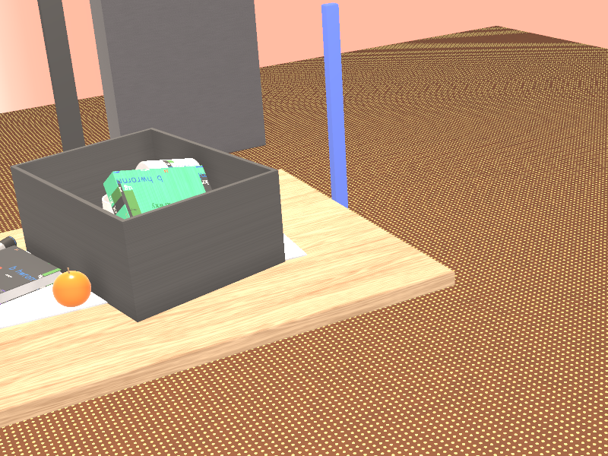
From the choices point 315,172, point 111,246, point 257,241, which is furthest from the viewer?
point 315,172

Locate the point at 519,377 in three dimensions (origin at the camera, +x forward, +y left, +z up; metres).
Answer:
(2.678, -0.630, -0.436)

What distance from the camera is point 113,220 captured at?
1.387 m

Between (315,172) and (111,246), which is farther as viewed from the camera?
(315,172)

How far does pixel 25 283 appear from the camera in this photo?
5.048ft

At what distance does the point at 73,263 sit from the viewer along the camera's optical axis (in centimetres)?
156.0

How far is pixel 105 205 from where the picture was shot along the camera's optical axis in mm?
1658

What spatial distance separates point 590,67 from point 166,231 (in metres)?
5.184

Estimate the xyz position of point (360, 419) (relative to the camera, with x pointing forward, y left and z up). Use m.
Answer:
(2.534, -0.157, -0.529)

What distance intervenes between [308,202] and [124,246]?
1.835ft

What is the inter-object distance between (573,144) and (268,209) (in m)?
3.392

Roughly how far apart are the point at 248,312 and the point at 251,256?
5.57 inches

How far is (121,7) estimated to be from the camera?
4.311m

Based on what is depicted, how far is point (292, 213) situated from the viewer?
181.1 centimetres

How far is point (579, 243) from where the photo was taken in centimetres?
350.7

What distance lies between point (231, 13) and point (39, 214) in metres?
3.145

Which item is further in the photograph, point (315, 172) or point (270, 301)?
point (315, 172)

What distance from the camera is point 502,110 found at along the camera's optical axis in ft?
17.173

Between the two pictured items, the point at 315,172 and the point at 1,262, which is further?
the point at 315,172

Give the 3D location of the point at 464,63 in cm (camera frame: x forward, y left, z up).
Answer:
(636.1, -111.6, 114.2)

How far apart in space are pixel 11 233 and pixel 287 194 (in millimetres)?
560

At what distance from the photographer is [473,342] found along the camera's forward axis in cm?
287.7

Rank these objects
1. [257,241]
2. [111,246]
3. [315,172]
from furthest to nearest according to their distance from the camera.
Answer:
[315,172] → [257,241] → [111,246]
